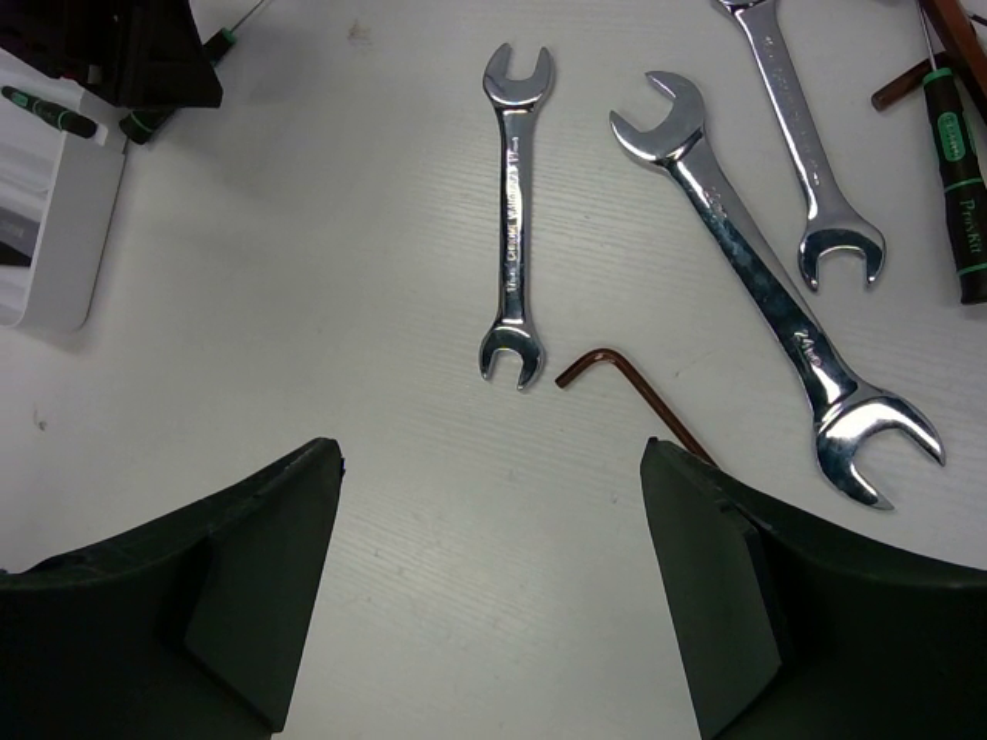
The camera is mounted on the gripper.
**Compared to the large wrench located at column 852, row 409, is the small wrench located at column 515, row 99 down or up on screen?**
up

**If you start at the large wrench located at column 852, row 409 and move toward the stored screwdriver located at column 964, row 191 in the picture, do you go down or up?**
up

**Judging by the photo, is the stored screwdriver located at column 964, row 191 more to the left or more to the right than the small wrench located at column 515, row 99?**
right

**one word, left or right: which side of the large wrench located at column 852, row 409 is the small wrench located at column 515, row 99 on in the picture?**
left

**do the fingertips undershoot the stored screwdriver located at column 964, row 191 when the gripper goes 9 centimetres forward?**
yes

